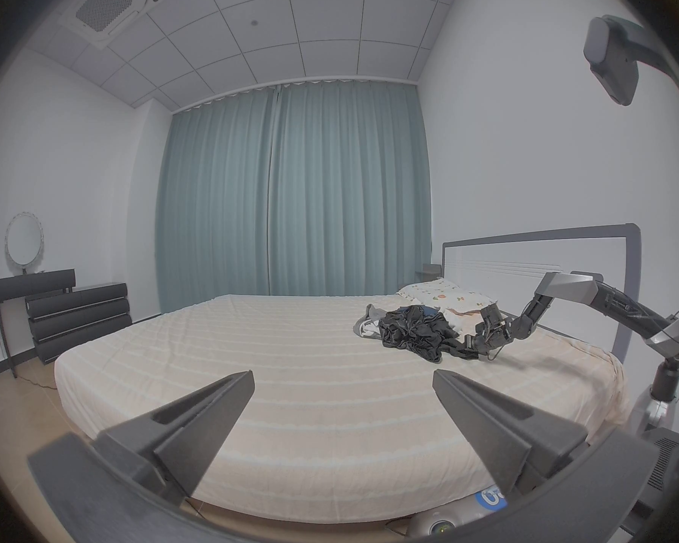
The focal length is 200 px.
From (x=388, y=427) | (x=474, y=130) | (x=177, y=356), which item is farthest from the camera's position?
(x=474, y=130)

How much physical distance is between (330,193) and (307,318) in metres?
1.375

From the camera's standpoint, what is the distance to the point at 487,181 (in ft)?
3.358

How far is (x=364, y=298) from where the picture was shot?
1.535 metres

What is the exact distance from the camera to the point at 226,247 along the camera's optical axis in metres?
1.973

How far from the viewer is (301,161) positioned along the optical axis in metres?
1.904

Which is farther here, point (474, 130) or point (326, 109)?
point (326, 109)

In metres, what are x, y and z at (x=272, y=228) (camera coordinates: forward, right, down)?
(1.956, -0.692, -0.447)

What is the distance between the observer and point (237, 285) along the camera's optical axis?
1998mm

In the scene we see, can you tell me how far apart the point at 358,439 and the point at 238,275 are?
206.2 centimetres

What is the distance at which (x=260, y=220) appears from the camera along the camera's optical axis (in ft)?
6.391

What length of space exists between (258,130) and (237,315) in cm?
207.9

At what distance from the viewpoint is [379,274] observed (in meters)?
1.977

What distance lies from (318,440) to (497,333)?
0.527 meters

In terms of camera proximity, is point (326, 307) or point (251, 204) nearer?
point (326, 307)

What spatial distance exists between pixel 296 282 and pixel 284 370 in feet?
4.948

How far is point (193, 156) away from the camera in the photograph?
1.902m

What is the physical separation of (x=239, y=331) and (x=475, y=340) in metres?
0.927

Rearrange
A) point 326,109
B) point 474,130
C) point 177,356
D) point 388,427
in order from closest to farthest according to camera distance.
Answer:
point 388,427
point 177,356
point 474,130
point 326,109

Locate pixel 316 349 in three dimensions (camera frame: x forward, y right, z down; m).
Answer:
(0.667, -0.083, 0.278)

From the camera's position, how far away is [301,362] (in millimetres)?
571

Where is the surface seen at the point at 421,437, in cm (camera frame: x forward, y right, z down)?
(27.5, 15.1, 30.6)

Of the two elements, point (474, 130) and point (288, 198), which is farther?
point (288, 198)
